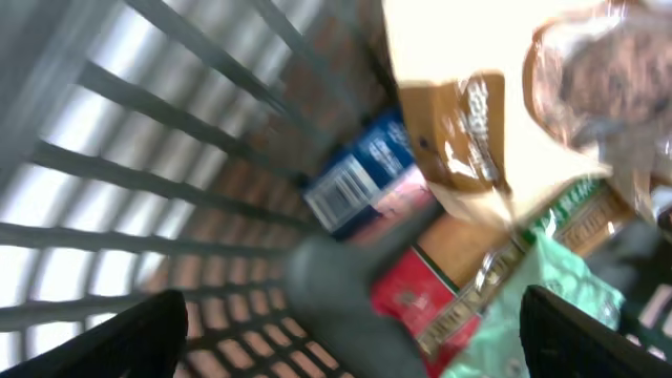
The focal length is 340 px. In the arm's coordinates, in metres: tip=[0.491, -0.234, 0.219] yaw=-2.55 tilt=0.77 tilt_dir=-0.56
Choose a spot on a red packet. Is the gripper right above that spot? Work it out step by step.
Red packet: pixel (421, 289)
Spot straight below the gripper: (418, 287)
Gap right in the image ≈ 0.002 m
Gap up in the image ≈ -0.001 m
Image right, in the arm's axes = (cos(yaw), sin(yaw)) = (cos(-2.55), sin(-2.55)) = (-0.830, -0.558)
Image up, in the arm's axes = (-sin(yaw), cos(yaw)) = (0.558, -0.830)
Move = gap right × image right + gap up × image up = 0.002 × (-0.830, -0.558) + (-0.001) × (0.558, -0.830) = (-0.002, 0.000) m
Goal = tip + move = (0.491, -0.234) + (-0.002, 0.000) = (0.489, -0.234) m
Length of the move = √((-0.002)² + 0.000²) = 0.002 m
Lined up (within 0.02 m)? 0.002 < 0.02, so yes
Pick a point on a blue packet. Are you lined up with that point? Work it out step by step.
Blue packet: pixel (361, 172)
Spot straight below the gripper: (418, 287)
Gap right in the image ≈ -0.030 m
Gap up in the image ≈ 0.077 m
Image right, in the arm's axes = (cos(yaw), sin(yaw)) = (cos(-2.55), sin(-2.55)) = (-0.830, -0.558)
Image up, in the arm's axes = (-sin(yaw), cos(yaw)) = (0.558, -0.830)
Move = gap right × image right + gap up × image up = -0.030 × (-0.830, -0.558) + 0.077 × (0.558, -0.830) = (0.068, -0.047) m
Goal = tip + move = (0.491, -0.234) + (0.068, -0.047) = (0.559, -0.281) m
Length of the move = √(0.068² + (-0.047)²) = 0.083 m
Lined up (within 0.02 m)? 0.083 ≥ 0.02, so no
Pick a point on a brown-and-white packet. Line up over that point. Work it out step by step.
Brown-and-white packet: pixel (474, 125)
Spot straight below the gripper: (418, 287)
Gap right in the image ≈ 0.043 m
Gap up in the image ≈ 0.088 m
Image right, in the arm's axes = (cos(yaw), sin(yaw)) = (cos(-2.55), sin(-2.55)) = (-0.830, -0.558)
Image up, in the arm's axes = (-sin(yaw), cos(yaw)) = (0.558, -0.830)
Move = gap right × image right + gap up × image up = 0.043 × (-0.830, -0.558) + 0.088 × (0.558, -0.830) = (0.013, -0.097) m
Goal = tip + move = (0.491, -0.234) + (0.013, -0.097) = (0.504, -0.331) m
Length of the move = √(0.013² + (-0.097)²) = 0.098 m
Already lined up (within 0.02 m)? 0.098 ≥ 0.02, so no
